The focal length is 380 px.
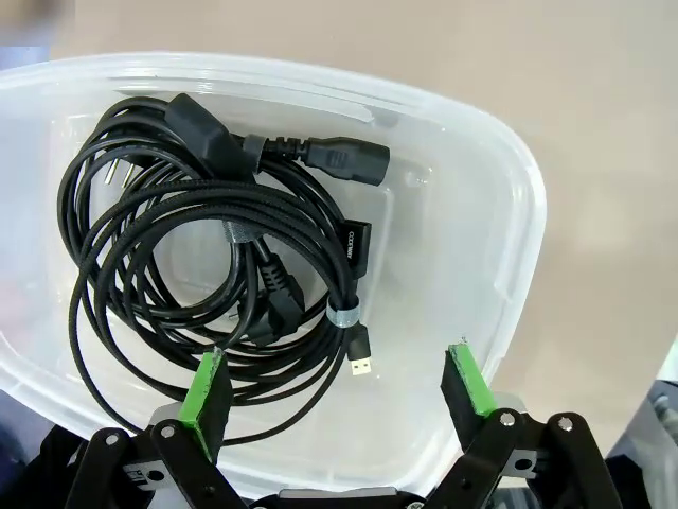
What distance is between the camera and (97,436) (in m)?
0.084

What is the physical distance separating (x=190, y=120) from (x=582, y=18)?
0.841 ft

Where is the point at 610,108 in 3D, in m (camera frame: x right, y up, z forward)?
(0.191, 0.106, 0.207)

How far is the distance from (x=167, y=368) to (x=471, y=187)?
270 millimetres

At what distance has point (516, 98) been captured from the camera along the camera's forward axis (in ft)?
0.701

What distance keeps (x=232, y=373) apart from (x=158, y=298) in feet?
0.239

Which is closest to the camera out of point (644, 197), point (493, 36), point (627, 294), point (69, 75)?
point (69, 75)

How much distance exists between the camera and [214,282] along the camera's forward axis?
265 mm

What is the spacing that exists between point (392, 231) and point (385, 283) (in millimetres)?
37

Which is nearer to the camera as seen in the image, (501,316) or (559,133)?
(501,316)

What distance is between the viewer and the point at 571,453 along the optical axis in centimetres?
7.7

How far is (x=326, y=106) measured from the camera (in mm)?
227

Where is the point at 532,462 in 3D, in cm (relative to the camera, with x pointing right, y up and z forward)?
(5.6, -5.8, 9.0)

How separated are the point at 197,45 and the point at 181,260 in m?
0.151

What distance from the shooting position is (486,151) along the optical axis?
123mm

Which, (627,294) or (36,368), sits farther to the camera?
(627,294)

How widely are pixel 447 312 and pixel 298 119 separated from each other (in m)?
0.167

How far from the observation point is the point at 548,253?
0.807ft

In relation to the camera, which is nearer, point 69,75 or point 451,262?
point 69,75

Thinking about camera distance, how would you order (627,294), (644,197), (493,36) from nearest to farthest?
(493,36) → (644,197) → (627,294)

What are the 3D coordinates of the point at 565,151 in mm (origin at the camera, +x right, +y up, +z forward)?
(153, 74, 221)

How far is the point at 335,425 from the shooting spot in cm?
31.0

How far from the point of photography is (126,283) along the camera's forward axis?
0.676ft
